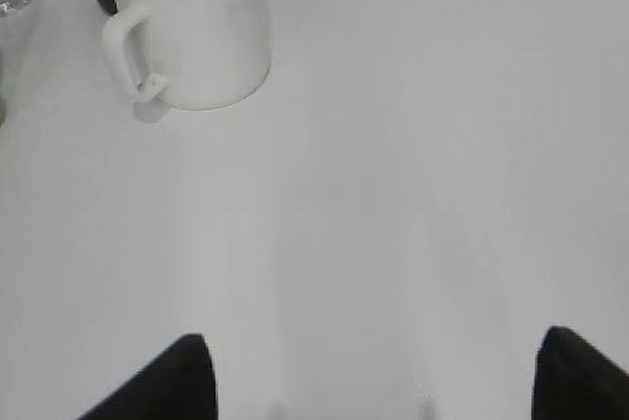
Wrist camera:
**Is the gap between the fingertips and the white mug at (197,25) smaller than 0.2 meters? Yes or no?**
No

